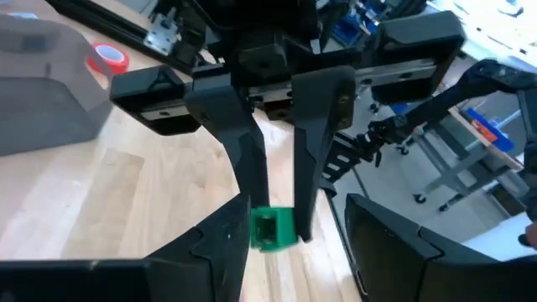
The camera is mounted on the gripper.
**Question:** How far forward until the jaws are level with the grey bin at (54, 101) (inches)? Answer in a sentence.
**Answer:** Measured along the approach axis, the fingertips are short of the grey bin at (54, 101) by 10.5 in.

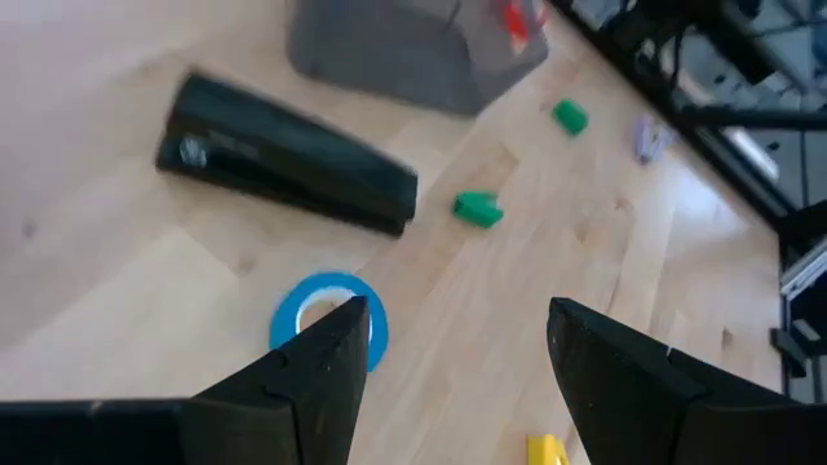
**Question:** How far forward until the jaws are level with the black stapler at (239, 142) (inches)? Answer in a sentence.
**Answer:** Measured along the approach axis, the fingertips are short of the black stapler at (239, 142) by 4.8 in.

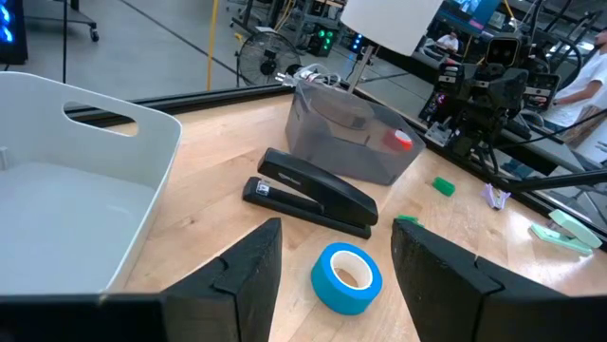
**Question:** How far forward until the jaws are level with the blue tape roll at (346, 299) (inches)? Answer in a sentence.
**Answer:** Measured along the approach axis, the fingertips are short of the blue tape roll at (346, 299) by 4.3 in.

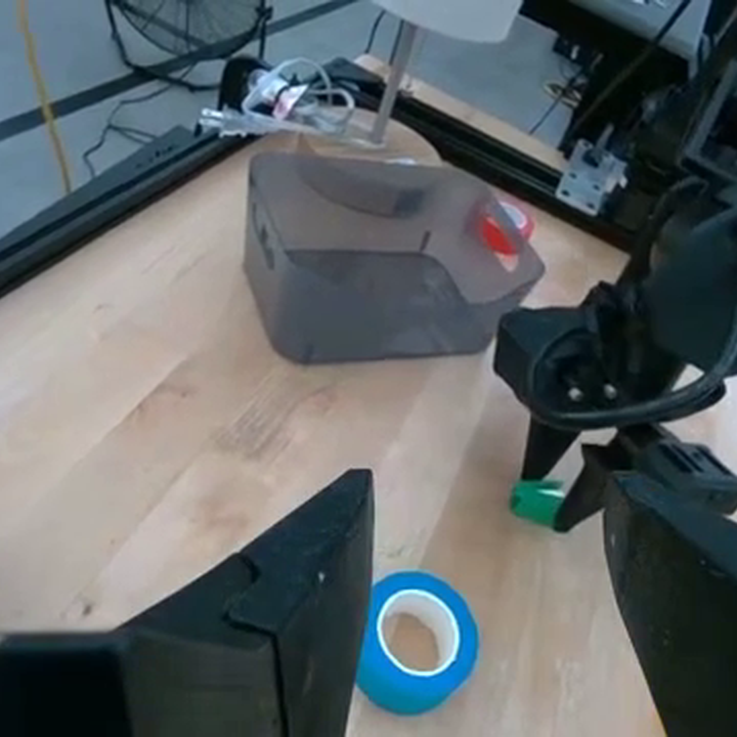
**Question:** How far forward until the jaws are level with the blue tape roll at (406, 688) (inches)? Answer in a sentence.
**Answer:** Measured along the approach axis, the fingertips are short of the blue tape roll at (406, 688) by 5.4 in.

